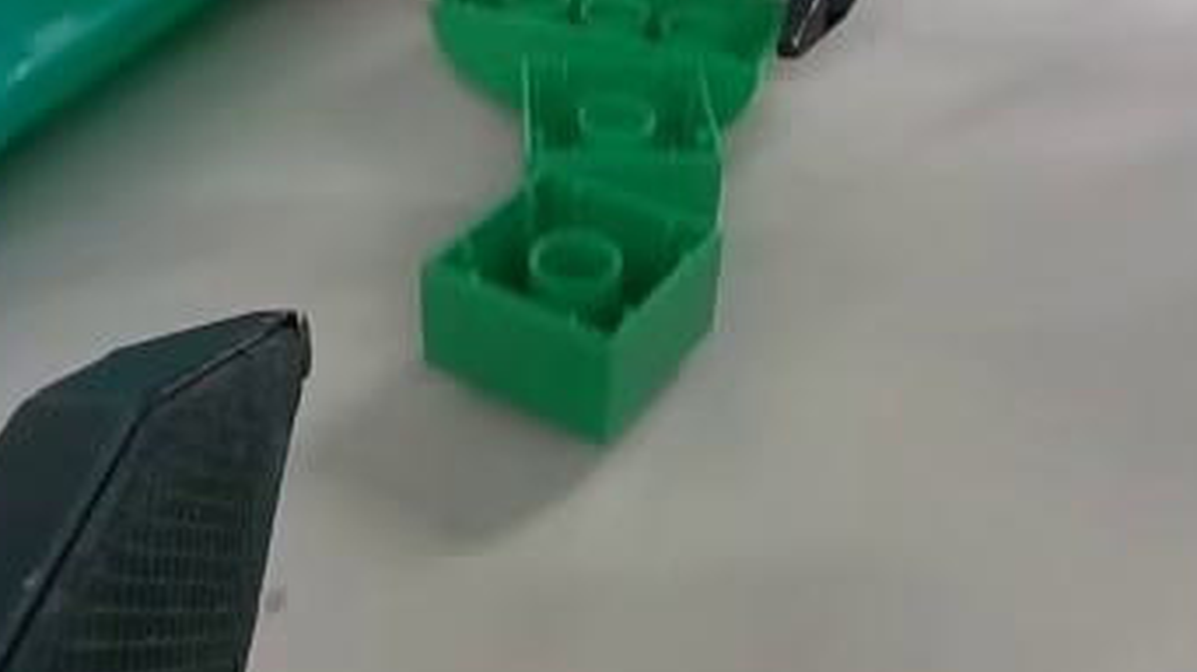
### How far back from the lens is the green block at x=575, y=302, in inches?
Approx. 8 inches

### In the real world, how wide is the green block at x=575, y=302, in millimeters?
Approx. 39 millimeters

